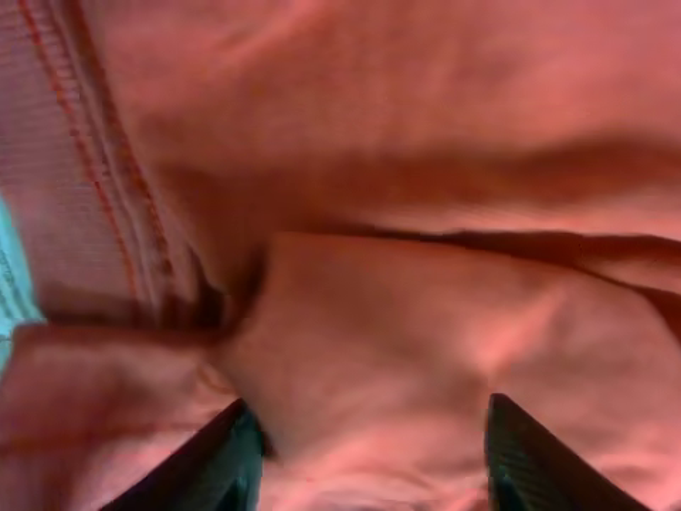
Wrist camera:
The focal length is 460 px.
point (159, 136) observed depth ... 3.1 in
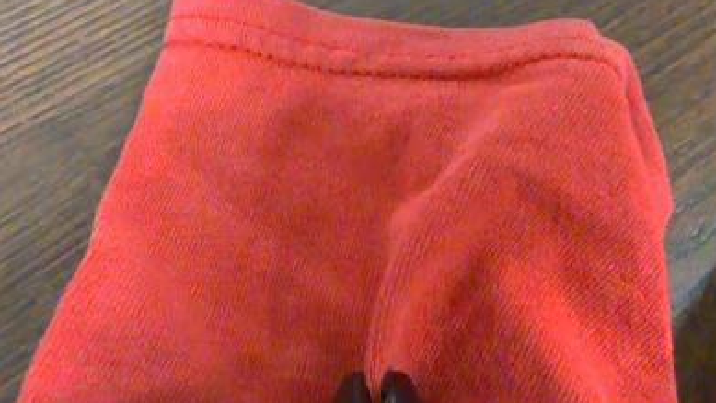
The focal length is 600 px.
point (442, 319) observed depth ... 3.9 in
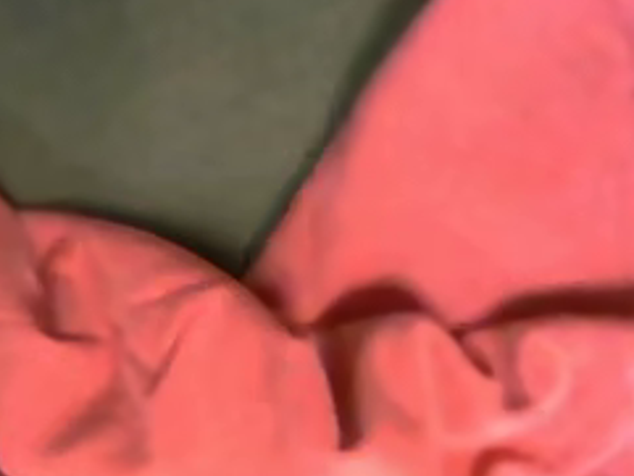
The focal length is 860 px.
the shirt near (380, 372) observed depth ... 10.6 in
